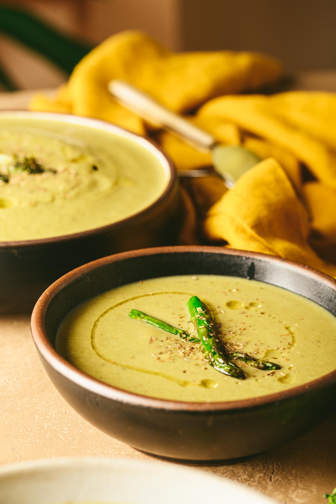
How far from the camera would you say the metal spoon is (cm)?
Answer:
approx. 64.3 centimetres
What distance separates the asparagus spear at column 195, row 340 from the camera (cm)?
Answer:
approx. 43.8 centimetres
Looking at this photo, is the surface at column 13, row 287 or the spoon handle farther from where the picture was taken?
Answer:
the spoon handle
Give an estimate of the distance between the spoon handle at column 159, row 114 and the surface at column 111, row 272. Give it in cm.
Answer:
approx. 21.7 centimetres
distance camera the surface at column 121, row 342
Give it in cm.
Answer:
approx. 43.8 centimetres
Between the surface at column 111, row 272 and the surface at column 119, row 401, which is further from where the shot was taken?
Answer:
the surface at column 111, row 272
